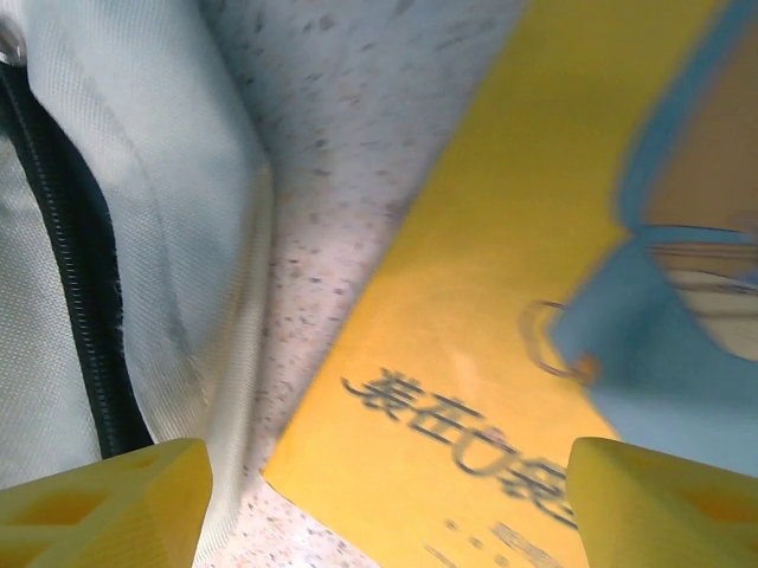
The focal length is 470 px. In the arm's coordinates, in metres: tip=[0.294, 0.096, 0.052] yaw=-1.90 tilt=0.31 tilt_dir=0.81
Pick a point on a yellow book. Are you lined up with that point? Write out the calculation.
Yellow book: pixel (424, 446)
Where the gripper would land: (420, 385)
Gap right in the picture ≈ 0.001 m
Gap up in the picture ≈ -0.019 m
Picture right, in the arm's axes = (cos(yaw), sin(yaw)) = (cos(-1.90), sin(-1.90)) = (-0.323, -0.946)
Picture up, in the arm's axes = (-sin(yaw), cos(yaw)) = (0.946, -0.323)
Move = gap right * picture right + gap up * picture up = 0.001 * (-0.323, -0.946) + (-0.019) * (0.946, -0.323) = (-0.018, 0.005) m
Target = tip + move = (0.294, 0.096) + (-0.018, 0.005) = (0.276, 0.101) m
Distance to move = sqrt((-0.018)^2 + 0.005^2) = 0.019 m
Lined up (within 0.02 m)? 0.019 < 0.02, so yes
